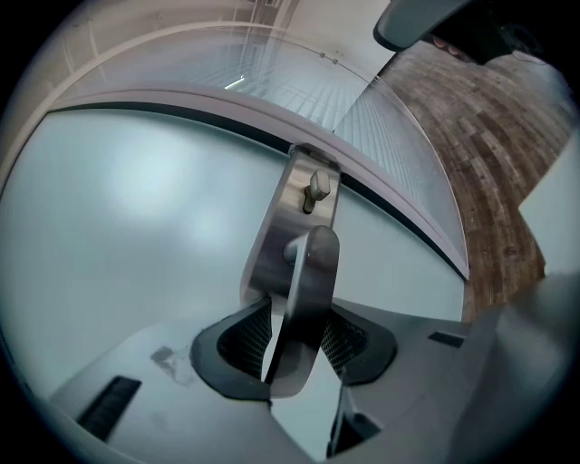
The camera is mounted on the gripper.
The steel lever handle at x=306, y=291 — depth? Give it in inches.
3.1

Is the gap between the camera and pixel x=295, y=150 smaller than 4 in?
no

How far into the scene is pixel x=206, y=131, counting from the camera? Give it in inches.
5.6

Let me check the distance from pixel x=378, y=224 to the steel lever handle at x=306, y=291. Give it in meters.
0.187

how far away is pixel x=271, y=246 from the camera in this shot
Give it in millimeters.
114

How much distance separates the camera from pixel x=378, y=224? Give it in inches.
8.0

